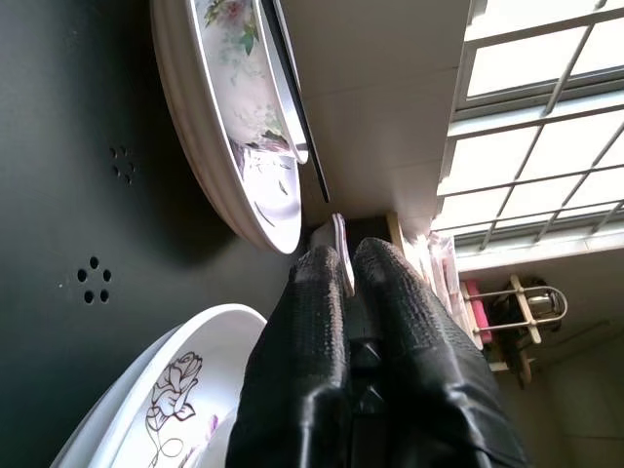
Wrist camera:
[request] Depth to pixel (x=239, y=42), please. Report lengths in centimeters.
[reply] Close to 20.4 centimeters.
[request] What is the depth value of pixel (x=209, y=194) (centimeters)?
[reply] Roughly 20.4 centimeters from the viewpoint.
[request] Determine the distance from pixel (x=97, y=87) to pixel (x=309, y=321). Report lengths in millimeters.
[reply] My estimate is 126 millimeters.
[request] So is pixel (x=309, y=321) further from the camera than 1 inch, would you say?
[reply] yes
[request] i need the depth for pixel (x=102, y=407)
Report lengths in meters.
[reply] That's 0.099 meters.
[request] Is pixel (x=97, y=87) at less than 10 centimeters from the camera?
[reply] no
